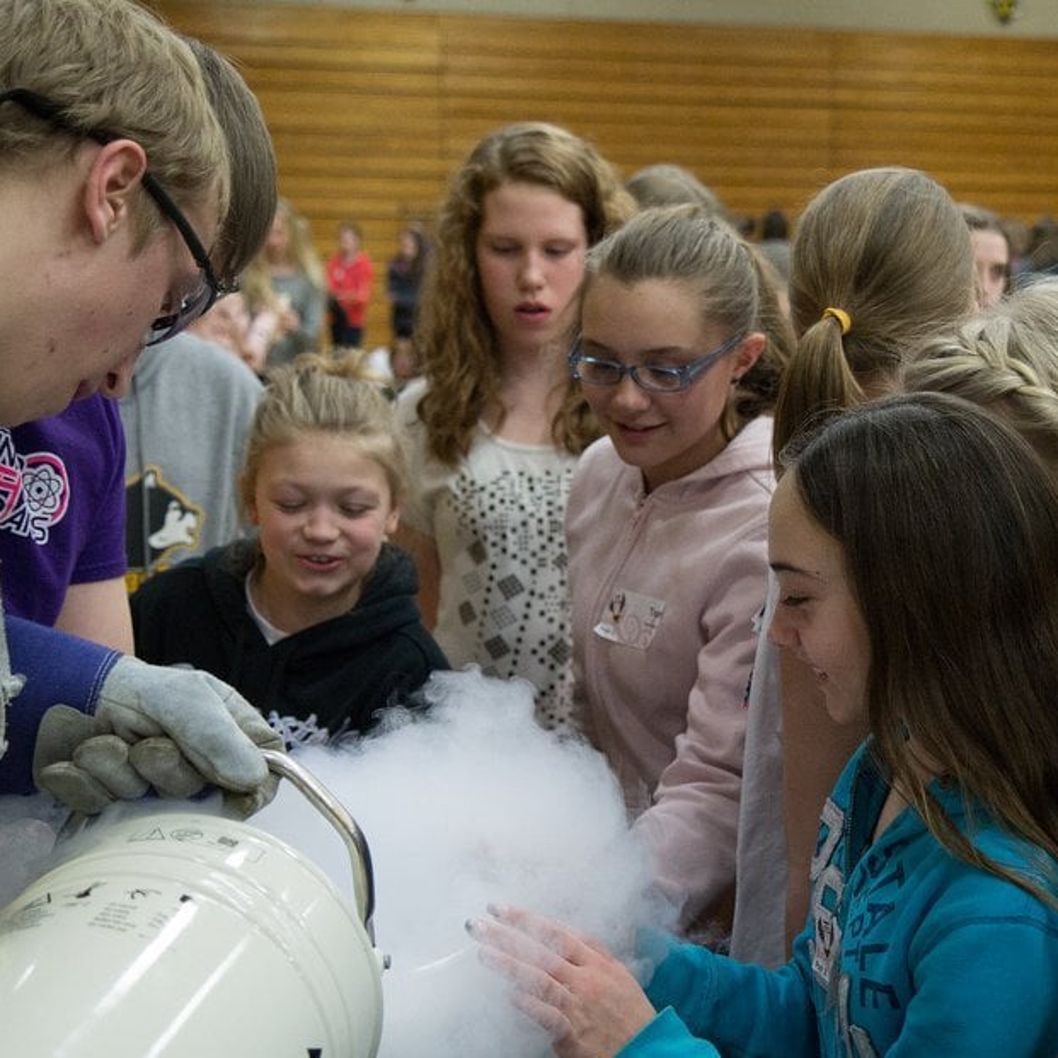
Operator: Depth to the girl with blue eyeglasses at column 675, row 534, please.
Options: 8.4 feet | 4.0 feet
Robot: 8.4 feet
Operator: Which is closest to the camera between the girl in black hoodie at column 305, row 566 and the leather work glove?
Options: the leather work glove | the girl in black hoodie
Robot: the leather work glove
Operator: Less than 10 feet between the lens and the surface at column 97, row 237?
Options: No | Yes
Robot: Yes
Operator: What is the direct line distance between the leather work glove at column 157, row 743 and the black zip-up hoodie at column 300, row 661?
Options: 2.7 feet | 6.3 feet | 4.1 feet
Robot: 2.7 feet
Operator: How far is the black zip-up hoodie at column 300, row 661 from where the picture was taken?
Options: 1.9 feet | 9.0 feet | 4.2 feet
Robot: 9.0 feet
Operator: Give the depth of the white patterned top at column 498, row 554 relative to the camera.
Options: 19.3 feet | 9.9 feet | 5.1 feet | 2.6 feet
Robot: 9.9 feet
Operator: Would you say the surface at column 656, row 643 or the surface at column 530, row 511 is farther from the camera?
Options: the surface at column 656, row 643 | the surface at column 530, row 511
Robot: the surface at column 530, row 511
Operator: How far off is the surface at column 86, row 523 from whoever took this picture?
Options: 3.7 feet | 17.8 feet | 8.1 feet
Robot: 8.1 feet
